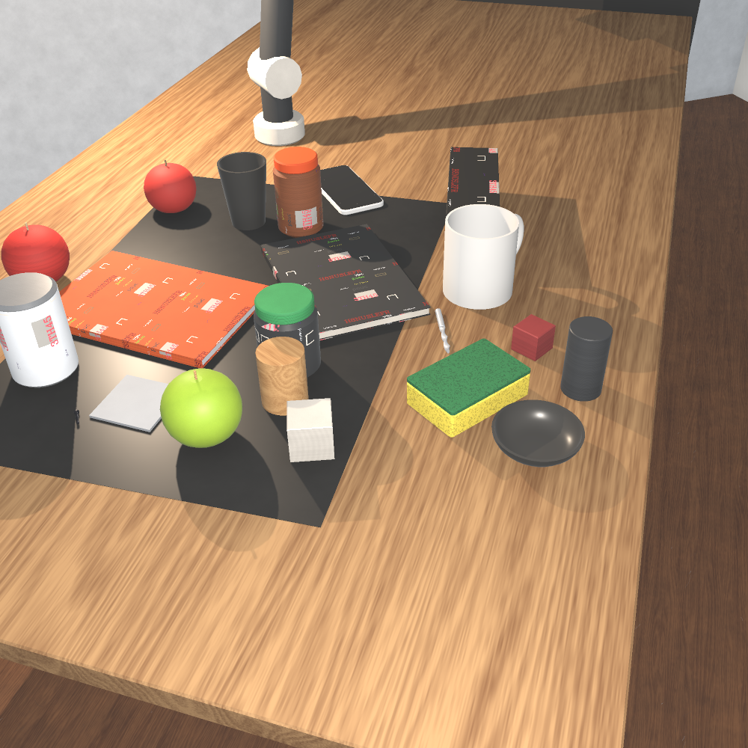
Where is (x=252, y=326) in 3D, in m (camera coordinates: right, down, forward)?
(-0.148, -0.058, 1.054)

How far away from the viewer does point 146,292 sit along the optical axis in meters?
1.096

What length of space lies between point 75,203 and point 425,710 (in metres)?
0.974

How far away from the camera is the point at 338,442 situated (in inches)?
34.99

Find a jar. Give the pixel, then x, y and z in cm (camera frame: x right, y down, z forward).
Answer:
[298,191], at (-10.3, -24.7, 117.1)

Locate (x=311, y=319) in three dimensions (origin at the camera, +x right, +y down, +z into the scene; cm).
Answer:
(-6.7, -5.8, 93.0)

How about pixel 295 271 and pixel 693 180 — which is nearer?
pixel 295 271

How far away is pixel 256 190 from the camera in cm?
120.4

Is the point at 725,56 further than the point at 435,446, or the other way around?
the point at 725,56

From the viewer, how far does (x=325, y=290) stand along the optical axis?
109.3 cm

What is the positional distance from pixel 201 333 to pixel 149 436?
16.9 cm

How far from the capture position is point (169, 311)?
106.2cm

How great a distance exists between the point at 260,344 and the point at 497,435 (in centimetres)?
26.4

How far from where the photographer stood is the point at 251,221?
1.232m

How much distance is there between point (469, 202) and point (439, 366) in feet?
1.036

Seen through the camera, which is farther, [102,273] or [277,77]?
[277,77]

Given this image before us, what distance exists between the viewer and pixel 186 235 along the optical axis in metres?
1.232

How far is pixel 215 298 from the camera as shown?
108.4cm
